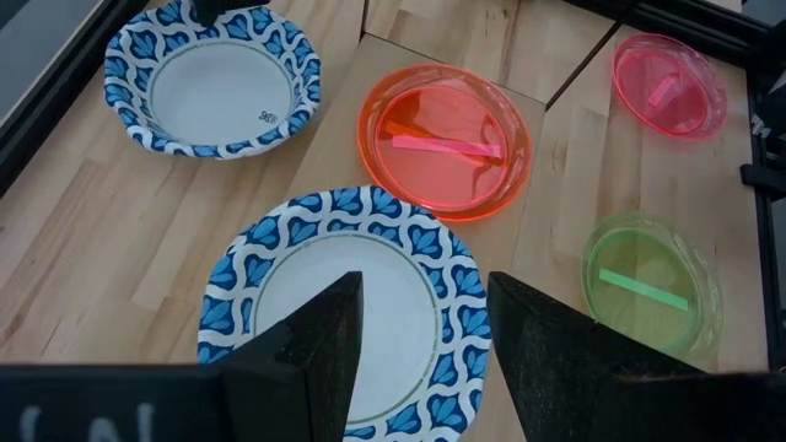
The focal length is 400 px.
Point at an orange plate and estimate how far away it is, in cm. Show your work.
Position in the image: (443, 135)
Endpoints: (366, 100), (526, 181)
Size in pixels = sqrt((526 - 366)^2 + (181 - 100)^2) = 179 px
Physical size: about 15.6 cm
Depth = focal length * physical size / size in pixels = 400 * 15.6 / 179 = 34.9 cm
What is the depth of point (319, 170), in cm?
33.4
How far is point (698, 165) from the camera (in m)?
0.47
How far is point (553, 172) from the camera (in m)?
0.43
